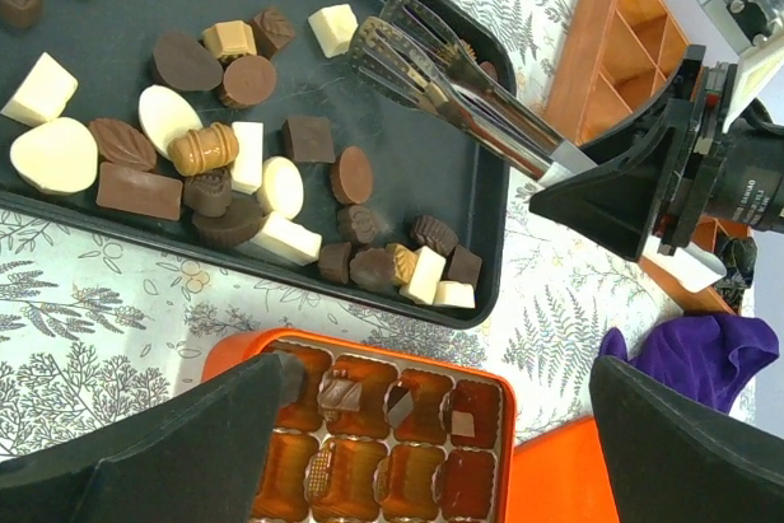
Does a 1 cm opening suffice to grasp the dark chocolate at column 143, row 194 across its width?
no
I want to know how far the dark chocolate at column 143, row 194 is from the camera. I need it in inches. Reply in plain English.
The estimated depth of the dark chocolate at column 143, row 194 from the camera is 10.3 in.
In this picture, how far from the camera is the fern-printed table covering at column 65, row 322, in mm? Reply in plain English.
The fern-printed table covering at column 65, row 322 sits 250 mm from the camera.
